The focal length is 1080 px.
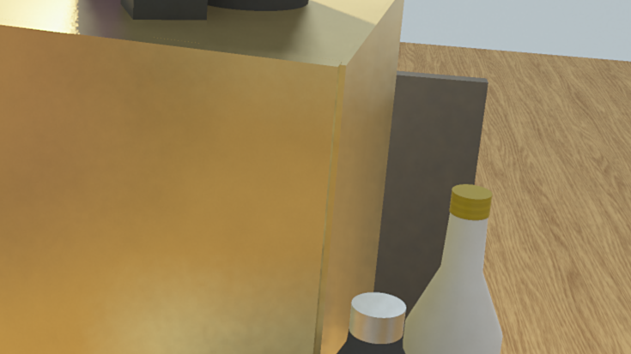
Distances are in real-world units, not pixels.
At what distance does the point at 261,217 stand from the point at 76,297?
136 millimetres

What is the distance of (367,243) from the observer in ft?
2.760

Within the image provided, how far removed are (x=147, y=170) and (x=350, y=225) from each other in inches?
6.06

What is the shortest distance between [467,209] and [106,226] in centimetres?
27.4

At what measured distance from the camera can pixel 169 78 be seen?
0.615 metres

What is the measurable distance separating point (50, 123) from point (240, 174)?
119 millimetres

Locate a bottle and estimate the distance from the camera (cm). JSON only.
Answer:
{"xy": [458, 303], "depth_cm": 80.6}

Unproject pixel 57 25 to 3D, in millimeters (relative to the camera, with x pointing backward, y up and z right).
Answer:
(-635, 90, -152)

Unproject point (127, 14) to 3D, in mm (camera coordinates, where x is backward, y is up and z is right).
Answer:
(-678, 103, -118)

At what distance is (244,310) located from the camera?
0.655m

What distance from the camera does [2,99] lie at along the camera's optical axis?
64.0 centimetres

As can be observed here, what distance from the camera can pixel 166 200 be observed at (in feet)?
2.101

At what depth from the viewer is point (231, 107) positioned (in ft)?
2.011

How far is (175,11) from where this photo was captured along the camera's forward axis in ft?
2.202

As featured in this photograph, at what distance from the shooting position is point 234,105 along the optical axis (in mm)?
612
